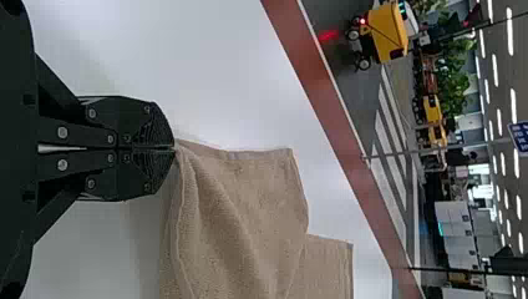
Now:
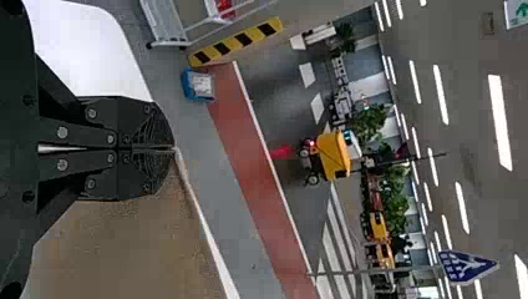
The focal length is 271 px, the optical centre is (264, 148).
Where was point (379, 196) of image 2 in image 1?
[434, 77]
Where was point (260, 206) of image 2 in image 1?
[314, 96]
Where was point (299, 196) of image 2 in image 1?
[350, 84]
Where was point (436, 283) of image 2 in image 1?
[489, 160]
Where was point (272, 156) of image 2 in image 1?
[320, 42]
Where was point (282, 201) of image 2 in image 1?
[335, 90]
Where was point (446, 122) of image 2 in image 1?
out of view
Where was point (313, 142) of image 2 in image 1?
[363, 20]
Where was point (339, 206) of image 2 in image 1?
[390, 91]
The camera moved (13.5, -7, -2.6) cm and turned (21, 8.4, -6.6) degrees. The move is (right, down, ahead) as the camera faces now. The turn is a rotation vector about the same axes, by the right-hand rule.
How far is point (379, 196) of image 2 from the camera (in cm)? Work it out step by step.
Match in image 1: (434, 77)
Lens distortion: small
Without the rotation = (434, 77) rotated by (-21, -8.4, 6.6) degrees = (382, 195)
Parallax in x = 382 - 379 = 3 px, too small to triangulate
Estimated depth ~ 1075.3 cm
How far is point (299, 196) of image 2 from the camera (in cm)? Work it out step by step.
Match in image 1: (350, 84)
Lens distortion: small
Without the rotation = (350, 84) rotated by (-21, -8.4, 6.6) degrees = (308, 193)
Parallax in x = 308 - 299 = 9 px, too small to triangulate
Estimated depth ~ 407.3 cm
